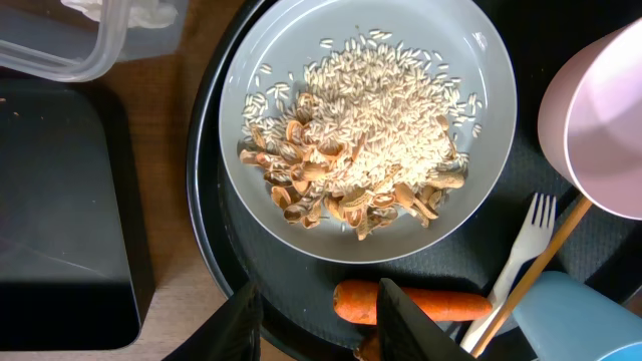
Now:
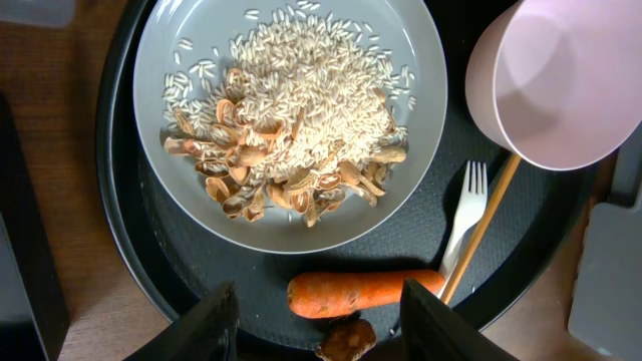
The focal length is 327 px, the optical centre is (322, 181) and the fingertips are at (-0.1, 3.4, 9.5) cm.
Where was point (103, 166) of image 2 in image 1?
[191, 169]
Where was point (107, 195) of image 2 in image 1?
[191, 192]
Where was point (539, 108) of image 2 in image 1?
[626, 144]
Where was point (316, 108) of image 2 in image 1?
[377, 134]
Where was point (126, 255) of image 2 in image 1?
[201, 243]
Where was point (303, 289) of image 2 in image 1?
[348, 295]
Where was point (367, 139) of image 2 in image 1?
[425, 165]
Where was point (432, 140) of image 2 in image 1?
[494, 171]
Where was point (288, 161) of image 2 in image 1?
[346, 180]
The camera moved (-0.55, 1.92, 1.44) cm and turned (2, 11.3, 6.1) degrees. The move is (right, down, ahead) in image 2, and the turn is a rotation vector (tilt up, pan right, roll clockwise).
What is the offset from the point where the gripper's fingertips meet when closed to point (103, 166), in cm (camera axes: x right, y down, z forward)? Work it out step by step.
In image 1: (191, 169)
Lens distortion: small
Corrected for the turn = (191, 169) rotated by (-2, -11.3, -6.1) degrees = (109, 199)
Disparity in y = 199 - 166 = 33 px
Pixels from centre = 199 - 181 = 18 px
Depth = (focal length * move down - pixels from centre * move ahead) / disparity = (327 * 1.92 - 18 * 1.44) / 33 = (627.84 - 25.92) / 33 = 601.92 / 33 = 18.2 cm
Right of the camera = (x - centre x) * depth / focal length = (103 - 322) * 18.2 / 327 = -12.2 cm
Down from the camera = (y - centre y) * depth / focal length = (166 - 181) * 18.2 / 327 = -0.8 cm
From the fingertips = (right, down, depth) - fingertips = (-12.2, -0.8, 18.2) - (-0.1, 3.4, 9.5) = (-12.1, -4.2, 8.7) cm
Would the fingertips close on that exact spot? no
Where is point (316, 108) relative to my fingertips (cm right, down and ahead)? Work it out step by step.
In image 1: (377, 134)
Lens distortion: small
Corrected for the turn = (377, 134) rotated by (-2, -11.3, -6.1) degrees = (307, 144)
Disparity in y = 144 - 108 = 36 px
Pixels from centre = 144 - 181 = -37 px
Depth = (focal length * move down - pixels from centre * move ahead) / disparity = (327 * 1.92 - (-37) * 1.44) / 36 = (627.84 - (-53.28)) / 36 = 681.12 / 36 = 18.9 cm
Right of the camera = (x - centre x) * depth / focal length = (316 - 322) * 18.9 / 327 = -0.3 cm
Down from the camera = (y - centre y) * depth / focal length = (108 - 181) * 18.9 / 327 = -4.2 cm
From the fingertips = (right, down, depth) - fingertips = (-0.3, -4.2, 18.9) - (-0.1, 3.4, 9.5) = (-0.2, -7.6, 9.4) cm
Would the fingertips close on that exact spot? no
